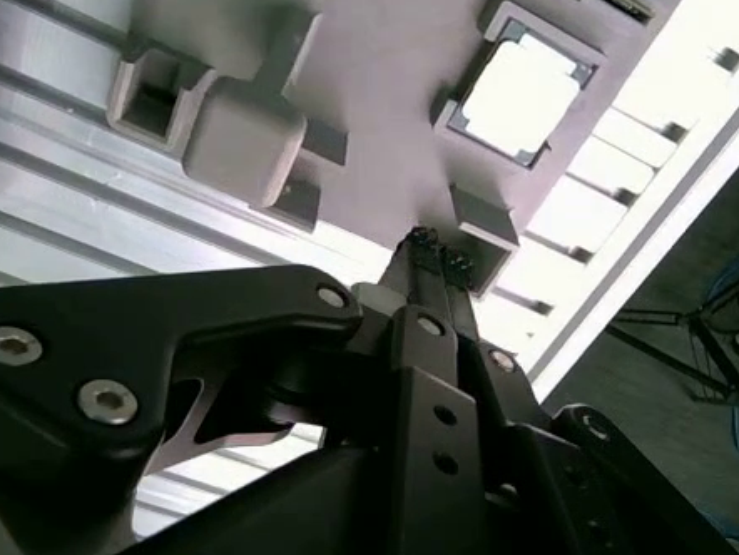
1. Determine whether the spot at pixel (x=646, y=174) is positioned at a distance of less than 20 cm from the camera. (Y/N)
N
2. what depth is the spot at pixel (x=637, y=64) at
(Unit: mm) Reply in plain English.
From where the picture was taken, the spot at pixel (x=637, y=64) is about 315 mm away.
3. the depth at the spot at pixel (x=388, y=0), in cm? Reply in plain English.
The range from the camera to the spot at pixel (x=388, y=0) is 30.1 cm.
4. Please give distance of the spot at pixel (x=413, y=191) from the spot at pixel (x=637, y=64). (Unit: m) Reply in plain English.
The vector from the spot at pixel (x=413, y=191) to the spot at pixel (x=637, y=64) has a length of 0.121 m.
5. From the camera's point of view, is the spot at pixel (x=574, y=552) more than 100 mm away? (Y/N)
N
